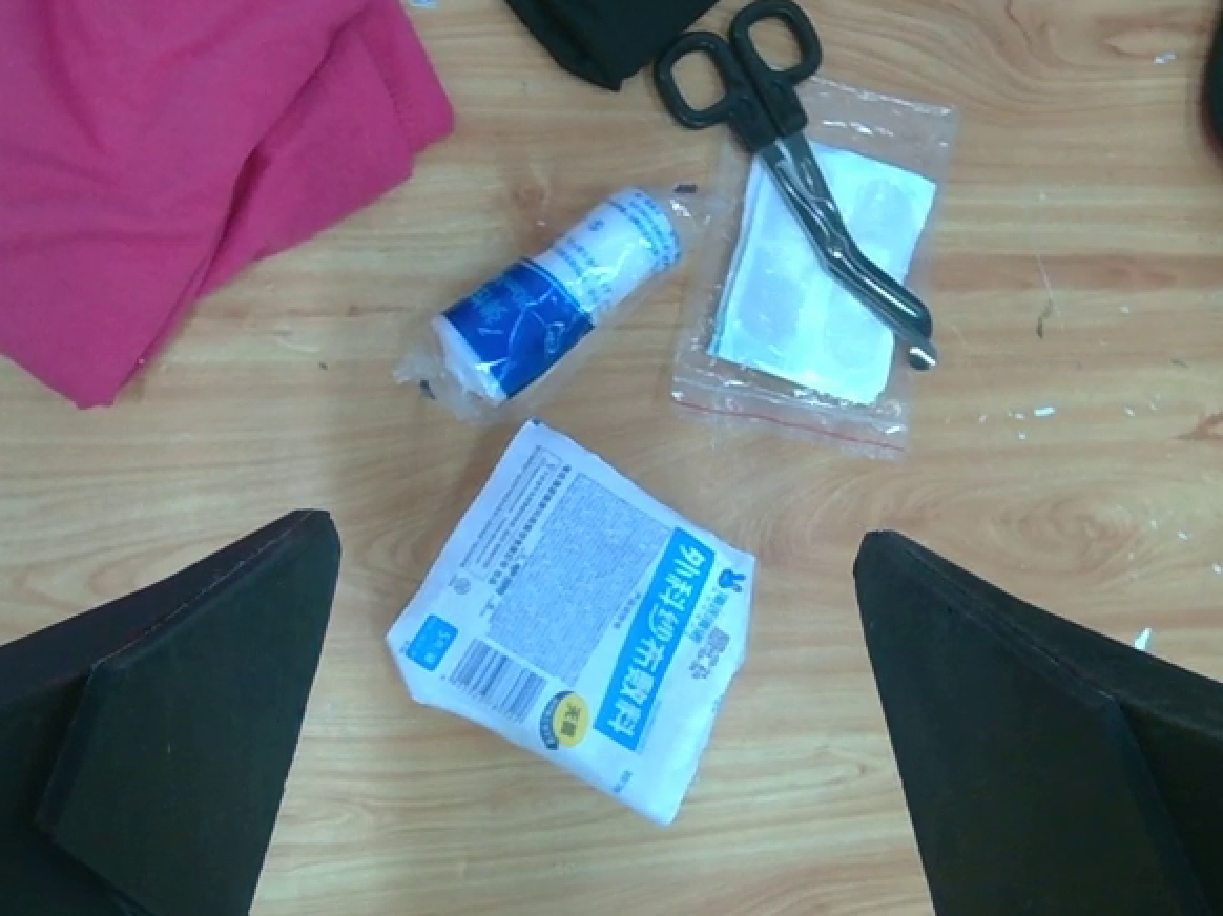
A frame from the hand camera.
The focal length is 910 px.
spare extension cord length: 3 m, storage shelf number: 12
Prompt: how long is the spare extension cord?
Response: 3 m

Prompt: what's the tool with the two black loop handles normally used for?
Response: cutting bandages, tape or clothing

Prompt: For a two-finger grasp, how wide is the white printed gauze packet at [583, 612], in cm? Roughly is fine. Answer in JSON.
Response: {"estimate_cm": 11}

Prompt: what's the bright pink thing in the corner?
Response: It's a piece of folded pink fabric.

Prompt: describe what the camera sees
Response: A wooden surface with first-aid supplies on it, including a gauze dressing packet, a wrapped bandage roll, scissors and a clear zip bag, plus pink cloth and dark gripper fingers at the edges.

